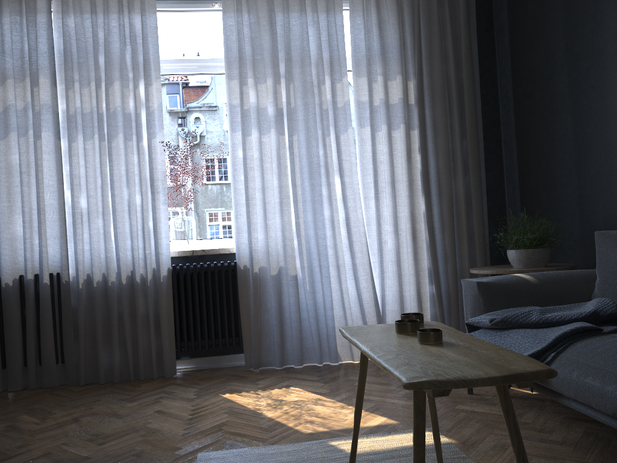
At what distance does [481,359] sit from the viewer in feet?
3.77

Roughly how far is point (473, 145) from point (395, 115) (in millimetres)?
605

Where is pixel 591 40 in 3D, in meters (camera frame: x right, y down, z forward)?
(1.60, -1.13, 3.02)

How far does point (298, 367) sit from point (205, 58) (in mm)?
2354

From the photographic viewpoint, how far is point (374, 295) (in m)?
3.72

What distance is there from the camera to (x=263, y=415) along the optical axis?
8.60ft

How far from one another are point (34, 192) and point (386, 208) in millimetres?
2368

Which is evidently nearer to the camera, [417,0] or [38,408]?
[38,408]

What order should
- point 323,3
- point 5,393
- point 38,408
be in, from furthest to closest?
point 323,3, point 5,393, point 38,408

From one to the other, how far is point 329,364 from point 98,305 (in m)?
1.58

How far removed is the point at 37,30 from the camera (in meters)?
3.53

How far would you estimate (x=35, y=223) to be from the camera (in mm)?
3518

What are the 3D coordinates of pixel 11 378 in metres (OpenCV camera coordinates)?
(-1.90, 0.89, 3.42)

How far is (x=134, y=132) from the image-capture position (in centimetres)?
356

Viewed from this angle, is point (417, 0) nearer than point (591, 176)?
No

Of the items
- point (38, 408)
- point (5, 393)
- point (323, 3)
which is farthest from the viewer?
point (323, 3)

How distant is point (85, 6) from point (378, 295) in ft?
9.08

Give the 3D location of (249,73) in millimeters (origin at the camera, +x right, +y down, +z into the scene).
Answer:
(-408, -1146, 3673)

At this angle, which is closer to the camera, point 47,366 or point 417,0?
point 47,366

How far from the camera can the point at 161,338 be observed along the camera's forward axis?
3.58m

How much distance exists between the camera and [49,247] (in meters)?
3.51

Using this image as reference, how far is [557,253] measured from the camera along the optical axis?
3475mm

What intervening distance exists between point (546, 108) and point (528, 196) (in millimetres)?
623
